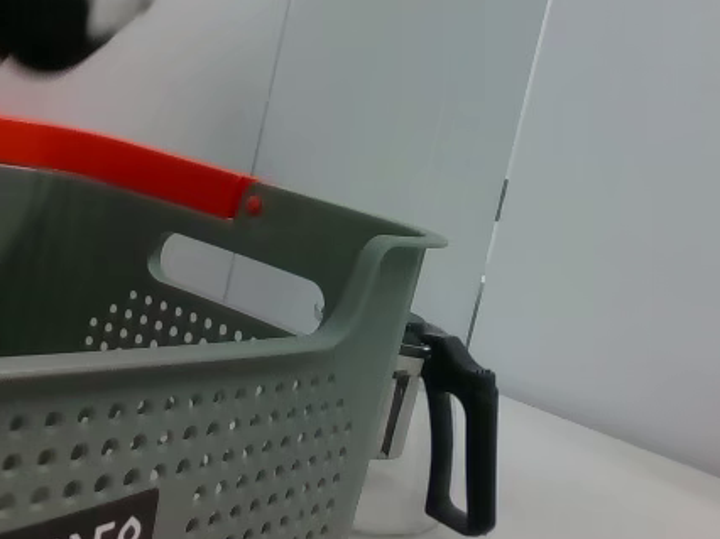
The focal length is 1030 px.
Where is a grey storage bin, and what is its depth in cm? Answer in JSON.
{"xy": [60, 418], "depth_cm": 26.7}
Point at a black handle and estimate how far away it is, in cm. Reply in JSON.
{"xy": [450, 372], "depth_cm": 58.3}
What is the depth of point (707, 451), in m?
0.91
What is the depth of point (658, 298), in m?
0.93
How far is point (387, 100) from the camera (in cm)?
81.0
